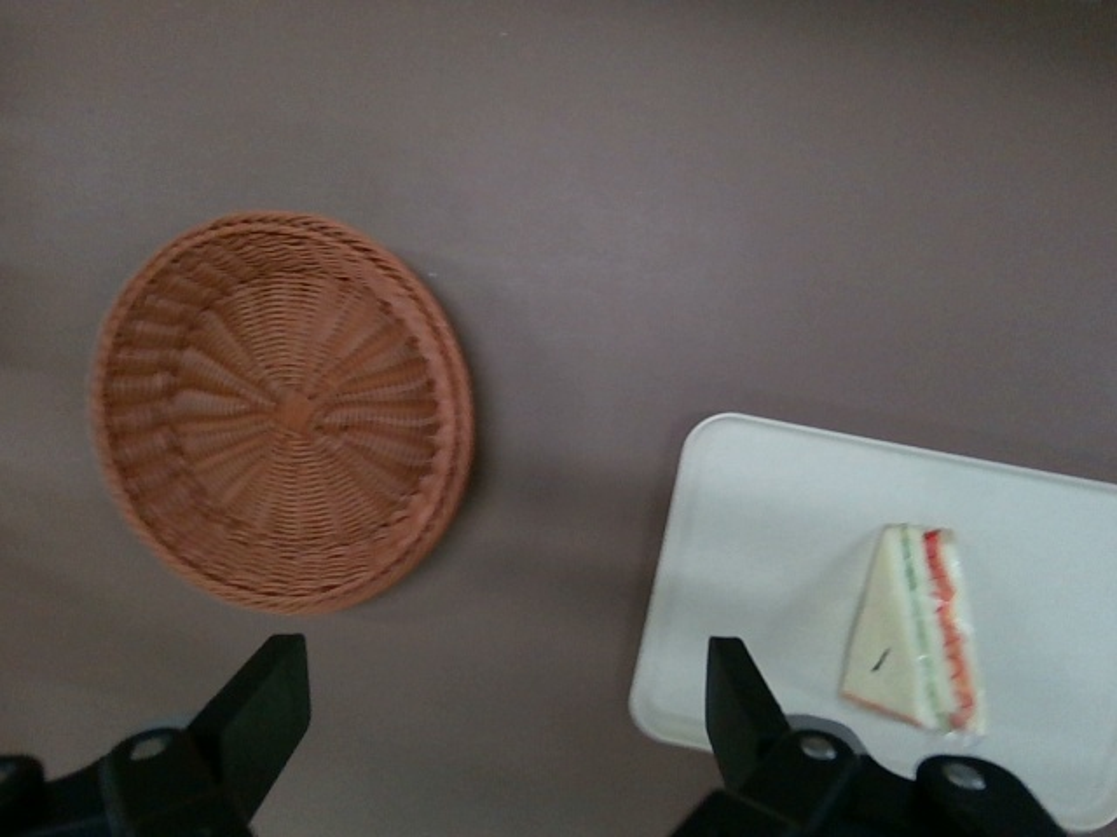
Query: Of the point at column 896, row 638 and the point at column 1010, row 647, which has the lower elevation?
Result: the point at column 1010, row 647
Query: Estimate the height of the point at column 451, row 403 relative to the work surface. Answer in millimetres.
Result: roughly 60 mm
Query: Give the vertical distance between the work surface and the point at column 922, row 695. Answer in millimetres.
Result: roughly 92 mm
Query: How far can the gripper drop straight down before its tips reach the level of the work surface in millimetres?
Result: roughly 362 mm
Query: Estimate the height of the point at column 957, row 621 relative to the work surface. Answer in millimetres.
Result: roughly 58 mm
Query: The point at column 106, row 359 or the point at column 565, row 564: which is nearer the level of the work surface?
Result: the point at column 565, row 564
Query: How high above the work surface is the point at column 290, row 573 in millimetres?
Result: roughly 31 mm
